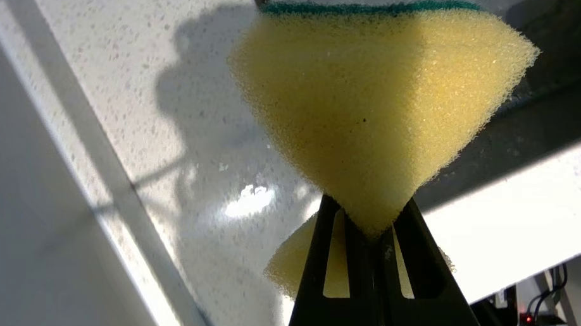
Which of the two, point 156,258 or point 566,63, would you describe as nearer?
point 156,258

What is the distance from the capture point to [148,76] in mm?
351

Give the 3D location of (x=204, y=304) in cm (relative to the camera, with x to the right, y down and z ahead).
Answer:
(-7.6, 12.6, 36.9)

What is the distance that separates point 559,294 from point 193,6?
1224 millimetres

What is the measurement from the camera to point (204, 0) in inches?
13.63

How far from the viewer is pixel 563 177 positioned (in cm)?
35.1

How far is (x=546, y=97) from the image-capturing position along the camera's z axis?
542 millimetres

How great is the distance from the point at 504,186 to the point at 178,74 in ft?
0.978

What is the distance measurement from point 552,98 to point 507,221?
28.1 centimetres

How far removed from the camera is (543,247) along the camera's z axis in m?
0.357

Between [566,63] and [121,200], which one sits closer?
[121,200]

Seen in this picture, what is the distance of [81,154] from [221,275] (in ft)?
0.484

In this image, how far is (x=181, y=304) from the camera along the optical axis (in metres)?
0.344

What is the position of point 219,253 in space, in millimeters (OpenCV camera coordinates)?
(-61, 80, 364)

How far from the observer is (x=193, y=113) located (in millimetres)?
354

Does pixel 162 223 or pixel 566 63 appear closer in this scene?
pixel 162 223

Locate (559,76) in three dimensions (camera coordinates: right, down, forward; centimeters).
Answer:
(37.4, -12.2, 54.3)

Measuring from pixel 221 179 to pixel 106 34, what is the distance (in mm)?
147

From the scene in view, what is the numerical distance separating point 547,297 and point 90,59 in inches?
47.31

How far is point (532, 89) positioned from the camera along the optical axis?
0.546m

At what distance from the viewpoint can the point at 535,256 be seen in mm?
358
